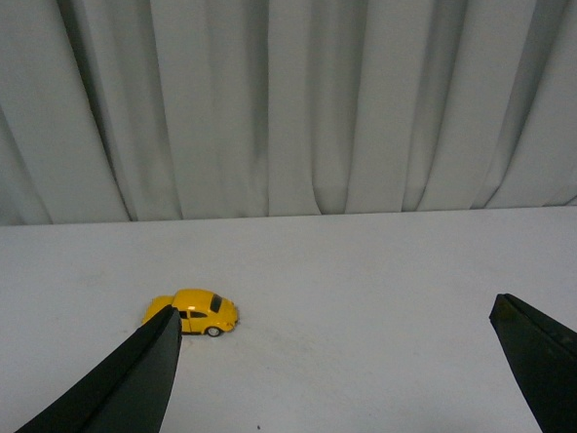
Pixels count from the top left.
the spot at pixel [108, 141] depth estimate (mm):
543
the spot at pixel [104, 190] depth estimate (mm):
581
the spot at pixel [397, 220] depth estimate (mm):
638
